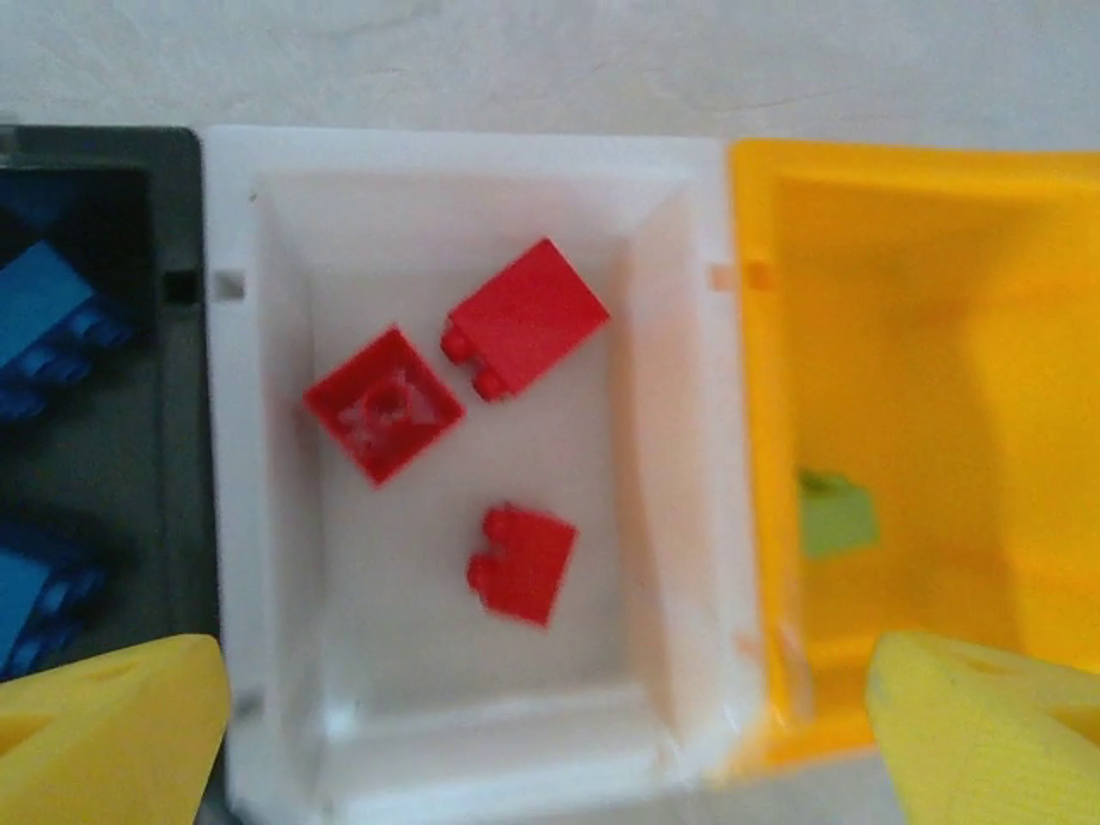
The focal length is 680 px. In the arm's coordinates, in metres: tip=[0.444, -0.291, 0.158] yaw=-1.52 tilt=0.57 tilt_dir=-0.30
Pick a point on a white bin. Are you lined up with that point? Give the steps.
White bin: pixel (396, 703)
Spot straight below the gripper: (455, 551)
Gap right in the picture ≈ -0.020 m
Gap up in the picture ≈ -0.049 m
Picture right, in the arm's axes = (cos(yaw), sin(yaw)) = (cos(-1.52), sin(-1.52)) = (0.051, -0.999)
Picture up, in the arm's axes = (-sin(yaw), cos(yaw)) = (0.999, 0.051)
Move = gap right * picture right + gap up * picture up = -0.020 * (0.051, -0.999) + (-0.049) * (0.999, 0.051) = (-0.050, 0.017) m
Goal = tip + move = (0.444, -0.291) + (-0.050, 0.017) = (0.394, -0.274) m
Distance to move = sqrt((-0.050)^2 + 0.017^2) = 0.053 m
Lined up (within 0.02 m)? 0.053 >= 0.02, so no
